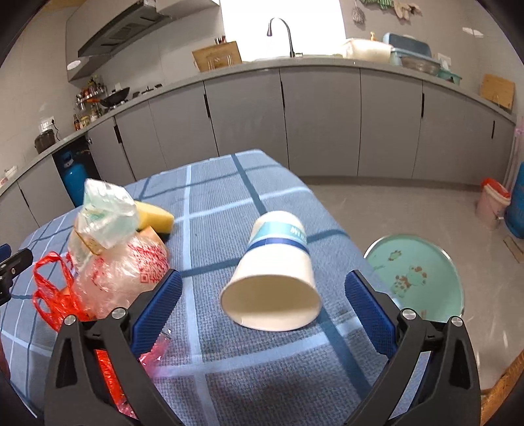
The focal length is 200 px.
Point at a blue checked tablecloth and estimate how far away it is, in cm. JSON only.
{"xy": [212, 203], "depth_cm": 30.1}
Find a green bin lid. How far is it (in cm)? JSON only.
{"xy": [416, 272], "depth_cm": 32.8}
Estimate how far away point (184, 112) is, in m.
1.046
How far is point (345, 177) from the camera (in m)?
1.163
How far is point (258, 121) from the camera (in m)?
1.036
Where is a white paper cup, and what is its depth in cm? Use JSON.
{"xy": [273, 278], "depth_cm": 11.6}
